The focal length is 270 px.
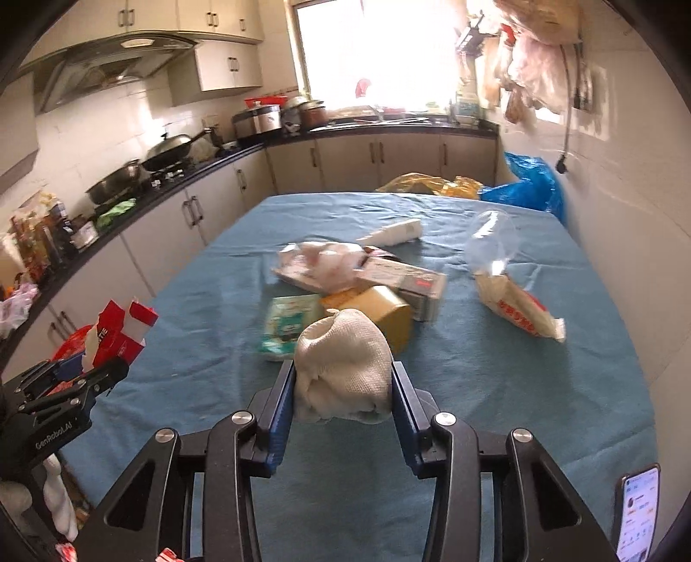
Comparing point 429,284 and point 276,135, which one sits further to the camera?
point 276,135

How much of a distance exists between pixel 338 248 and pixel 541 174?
2.547ft

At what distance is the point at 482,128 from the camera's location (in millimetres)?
1142

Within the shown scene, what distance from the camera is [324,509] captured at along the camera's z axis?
143 millimetres

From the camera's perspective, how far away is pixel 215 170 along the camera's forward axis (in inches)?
44.80

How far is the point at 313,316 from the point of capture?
0.861 feet

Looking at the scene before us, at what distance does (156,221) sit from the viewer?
0.863 metres

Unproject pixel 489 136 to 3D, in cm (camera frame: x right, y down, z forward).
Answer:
(82.7, -89.3, 109.0)

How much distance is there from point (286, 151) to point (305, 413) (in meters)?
1.731

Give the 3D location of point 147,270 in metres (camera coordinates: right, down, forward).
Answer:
(-0.773, -0.111, 0.852)

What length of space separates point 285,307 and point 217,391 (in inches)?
4.49

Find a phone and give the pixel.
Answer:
(638,509)

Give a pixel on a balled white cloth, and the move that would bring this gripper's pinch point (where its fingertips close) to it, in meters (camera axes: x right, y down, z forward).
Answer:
(340,359), offset (-0.001, -0.011, -0.021)

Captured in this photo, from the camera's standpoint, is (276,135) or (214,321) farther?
(276,135)

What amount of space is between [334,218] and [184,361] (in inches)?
14.05

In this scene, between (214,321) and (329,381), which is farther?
(214,321)

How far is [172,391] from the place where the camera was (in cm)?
22.9

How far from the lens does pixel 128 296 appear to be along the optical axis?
0.773m

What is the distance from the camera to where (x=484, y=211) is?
0.454 m
